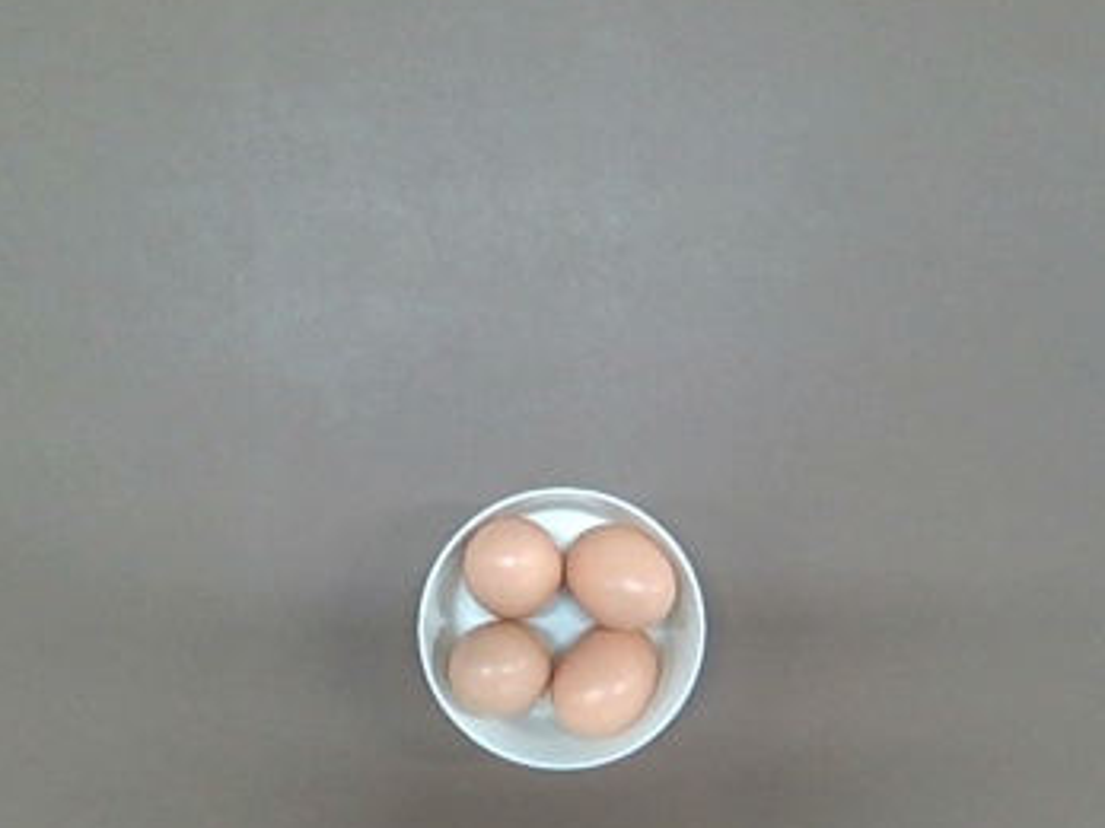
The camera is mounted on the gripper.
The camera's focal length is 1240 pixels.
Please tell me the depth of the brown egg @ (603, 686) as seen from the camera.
52 centimeters.
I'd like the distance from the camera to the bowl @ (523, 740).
53 centimeters.
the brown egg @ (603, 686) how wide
4 centimeters.
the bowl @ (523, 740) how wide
12 centimeters.
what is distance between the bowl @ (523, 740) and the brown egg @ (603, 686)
4 centimeters.
